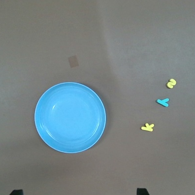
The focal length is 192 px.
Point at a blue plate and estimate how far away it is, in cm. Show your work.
Location: (71, 116)
Edges: (34, 117), (106, 117)
Size in the image = 106 - 34 = 72 px
Real size ~ 19.8 cm
Distance = focal length * real size / size in the image = 192 * 19.8 / 72 = 52.8 cm
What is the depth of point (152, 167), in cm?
57.0
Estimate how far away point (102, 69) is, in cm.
53.5
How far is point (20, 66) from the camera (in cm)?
53.5
